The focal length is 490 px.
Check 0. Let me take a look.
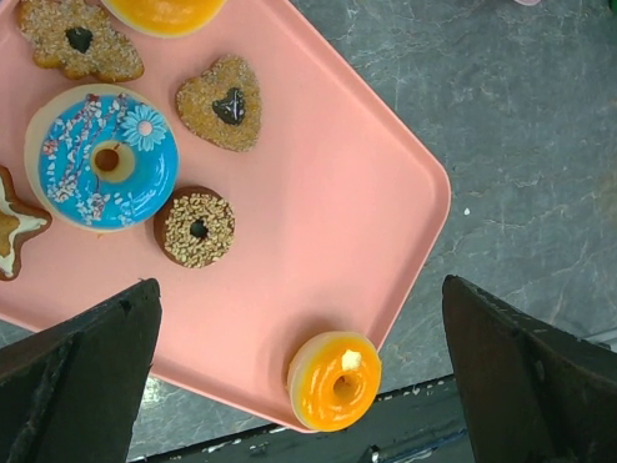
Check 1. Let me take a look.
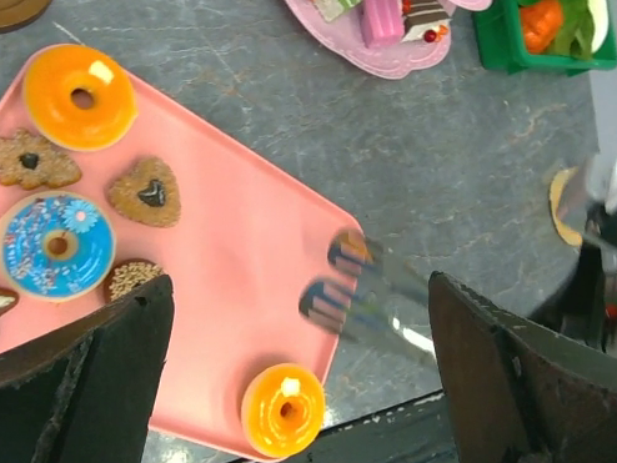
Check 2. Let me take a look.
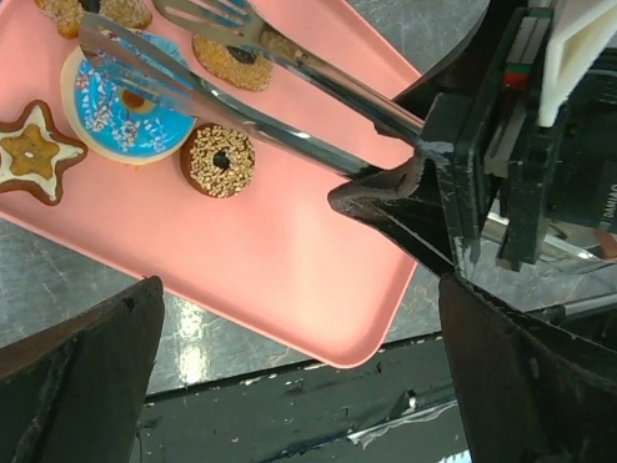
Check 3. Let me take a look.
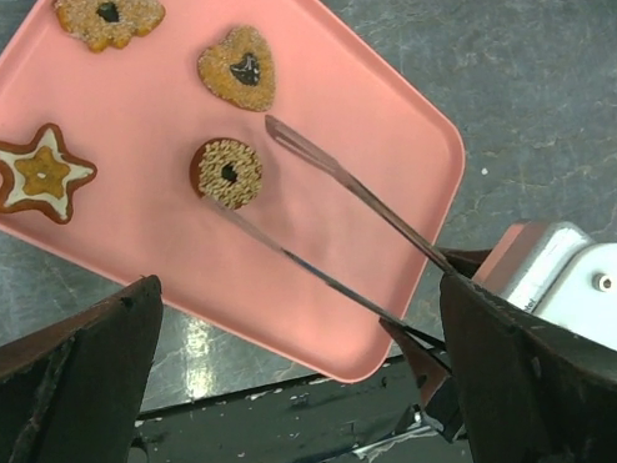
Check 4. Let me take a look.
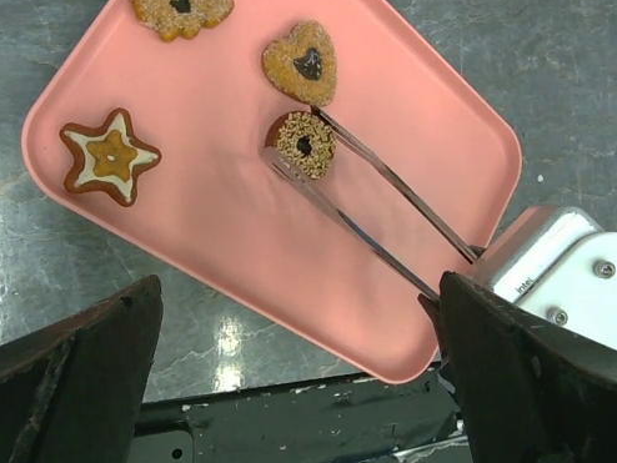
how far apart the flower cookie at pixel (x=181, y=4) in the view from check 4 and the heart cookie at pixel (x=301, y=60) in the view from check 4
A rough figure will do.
The distance is about 3 inches.
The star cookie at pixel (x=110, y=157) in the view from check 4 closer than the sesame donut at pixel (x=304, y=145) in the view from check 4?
Yes.
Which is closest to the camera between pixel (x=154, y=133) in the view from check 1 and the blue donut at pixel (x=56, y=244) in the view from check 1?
The blue donut at pixel (x=56, y=244) in the view from check 1, I think.
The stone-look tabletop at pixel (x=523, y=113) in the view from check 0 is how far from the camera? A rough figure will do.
About 18 inches.
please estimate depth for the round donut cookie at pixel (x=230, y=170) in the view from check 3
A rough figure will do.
Estimated at 12 inches.
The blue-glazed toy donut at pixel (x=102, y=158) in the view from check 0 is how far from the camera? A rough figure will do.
I'd estimate 9 inches.
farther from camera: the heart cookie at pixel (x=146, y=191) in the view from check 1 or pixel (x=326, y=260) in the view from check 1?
The more distant is pixel (x=326, y=260) in the view from check 1.
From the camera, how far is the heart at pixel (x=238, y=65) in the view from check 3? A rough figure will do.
12 inches from the camera.
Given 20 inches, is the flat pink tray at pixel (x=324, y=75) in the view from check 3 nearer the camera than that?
Yes.
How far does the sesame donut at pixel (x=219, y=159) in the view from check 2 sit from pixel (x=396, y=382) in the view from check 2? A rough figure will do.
Close to 9 inches.
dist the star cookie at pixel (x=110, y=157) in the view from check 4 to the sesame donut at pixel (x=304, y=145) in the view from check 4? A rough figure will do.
Around 4 inches, point to point.
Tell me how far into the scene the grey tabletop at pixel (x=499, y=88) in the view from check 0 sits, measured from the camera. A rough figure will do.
I'd estimate 17 inches.
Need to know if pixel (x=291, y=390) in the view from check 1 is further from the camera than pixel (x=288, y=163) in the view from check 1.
No.
